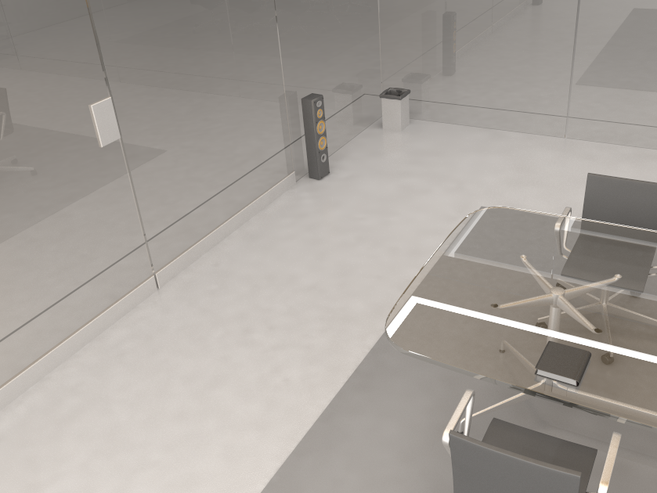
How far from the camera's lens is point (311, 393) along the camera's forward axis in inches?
144

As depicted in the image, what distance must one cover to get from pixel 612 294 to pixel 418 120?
422 cm

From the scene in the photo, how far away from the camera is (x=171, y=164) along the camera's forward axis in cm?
450

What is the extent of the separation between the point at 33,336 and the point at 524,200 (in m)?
3.54

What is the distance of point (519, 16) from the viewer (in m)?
5.95

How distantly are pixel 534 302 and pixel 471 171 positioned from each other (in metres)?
2.99

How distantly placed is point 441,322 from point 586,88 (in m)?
3.92

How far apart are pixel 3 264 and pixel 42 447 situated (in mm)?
937

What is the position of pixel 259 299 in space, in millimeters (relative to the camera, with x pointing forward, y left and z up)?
(4431, 437, -335)

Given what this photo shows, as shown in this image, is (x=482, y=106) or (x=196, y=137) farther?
(x=482, y=106)

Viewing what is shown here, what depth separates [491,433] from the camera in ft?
8.98

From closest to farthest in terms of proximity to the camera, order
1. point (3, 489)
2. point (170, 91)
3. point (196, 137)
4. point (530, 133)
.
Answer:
point (3, 489), point (170, 91), point (196, 137), point (530, 133)

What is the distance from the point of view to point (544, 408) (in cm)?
341

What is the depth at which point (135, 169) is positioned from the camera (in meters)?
4.24

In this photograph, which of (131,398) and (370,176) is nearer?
(131,398)

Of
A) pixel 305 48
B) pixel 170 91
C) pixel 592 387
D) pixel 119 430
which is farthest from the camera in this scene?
pixel 305 48

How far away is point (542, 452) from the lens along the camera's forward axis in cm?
264

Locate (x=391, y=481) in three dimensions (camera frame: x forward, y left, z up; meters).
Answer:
(3.11, -0.28, -1.05)

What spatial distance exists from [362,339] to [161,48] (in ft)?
6.97

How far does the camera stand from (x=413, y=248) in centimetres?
482

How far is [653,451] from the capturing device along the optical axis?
312 centimetres

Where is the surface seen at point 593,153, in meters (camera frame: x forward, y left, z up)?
(5.93, -2.30, 0.80)
